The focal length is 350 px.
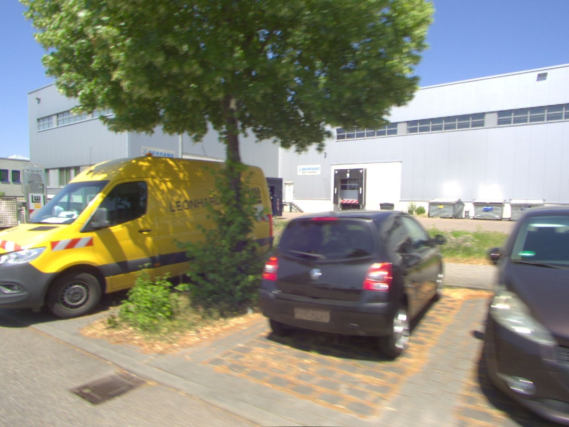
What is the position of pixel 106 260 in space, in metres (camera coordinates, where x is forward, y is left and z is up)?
(5.87, 2.90, -0.74)

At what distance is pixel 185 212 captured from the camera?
7108mm

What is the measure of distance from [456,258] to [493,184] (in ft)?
77.1

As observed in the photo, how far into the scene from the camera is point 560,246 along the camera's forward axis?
3879 millimetres

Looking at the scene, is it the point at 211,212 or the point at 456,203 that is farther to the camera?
the point at 456,203

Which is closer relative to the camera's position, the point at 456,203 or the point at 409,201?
the point at 456,203

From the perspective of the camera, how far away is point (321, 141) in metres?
5.55

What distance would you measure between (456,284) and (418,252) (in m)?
2.33

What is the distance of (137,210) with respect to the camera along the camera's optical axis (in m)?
6.60

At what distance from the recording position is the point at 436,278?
520cm

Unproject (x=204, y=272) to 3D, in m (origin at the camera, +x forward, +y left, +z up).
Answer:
(6.02, 1.36, -0.97)

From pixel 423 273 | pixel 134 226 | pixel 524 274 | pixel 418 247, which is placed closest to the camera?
pixel 524 274

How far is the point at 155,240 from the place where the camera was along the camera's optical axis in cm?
656

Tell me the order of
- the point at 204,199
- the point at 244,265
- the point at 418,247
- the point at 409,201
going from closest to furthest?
the point at 418,247 → the point at 244,265 → the point at 204,199 → the point at 409,201

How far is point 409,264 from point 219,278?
287 cm

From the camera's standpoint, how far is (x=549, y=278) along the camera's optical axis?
8.45ft

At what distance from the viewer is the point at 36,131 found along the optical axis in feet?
121

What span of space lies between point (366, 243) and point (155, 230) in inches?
174

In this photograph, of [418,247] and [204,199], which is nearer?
[418,247]

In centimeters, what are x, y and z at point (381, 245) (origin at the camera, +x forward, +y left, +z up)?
(345, -98, -31)

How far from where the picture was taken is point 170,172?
6.94 m

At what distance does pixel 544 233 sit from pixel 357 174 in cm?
3099

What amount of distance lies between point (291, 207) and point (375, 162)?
10.2 meters
